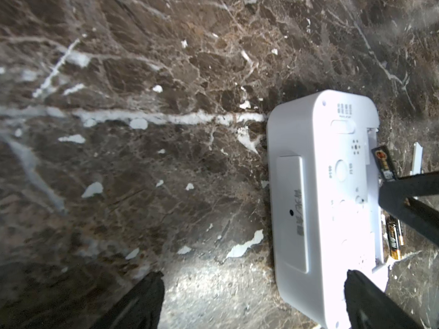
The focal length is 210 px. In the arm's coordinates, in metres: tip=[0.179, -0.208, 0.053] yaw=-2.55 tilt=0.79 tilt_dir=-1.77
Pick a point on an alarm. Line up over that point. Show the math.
Alarm: pixel (322, 206)
Where the gripper would land: (212, 252)
Offset right in the image ≈ 0.044 m
Offset up in the image ≈ 0.027 m
Image right, in the arm's axes = (cos(yaw), sin(yaw)) = (cos(-2.55), sin(-2.55)) = (-0.830, -0.558)
Image up, in the arm's axes = (-sin(yaw), cos(yaw)) = (0.558, -0.830)
Move = offset right × image right + offset up × image up = 0.044 × (-0.830, -0.558) + 0.027 × (0.558, -0.830) = (-0.021, -0.047) m
New position = tip + move = (0.179, -0.208) + (-0.021, -0.047) = (0.158, -0.255) m
Distance to move = √((-0.021)² + (-0.047)²) = 0.051 m
Lined up already (within 0.02 m)? 0.051 ≥ 0.02, so no
